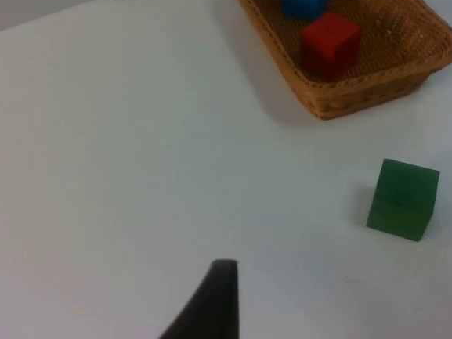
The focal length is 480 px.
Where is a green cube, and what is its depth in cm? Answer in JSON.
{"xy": [402, 200], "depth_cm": 41.6}
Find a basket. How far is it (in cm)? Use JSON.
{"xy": [365, 91], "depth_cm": 51.1}
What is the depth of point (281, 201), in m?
0.478
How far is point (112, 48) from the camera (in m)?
0.644
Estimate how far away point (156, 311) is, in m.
0.410
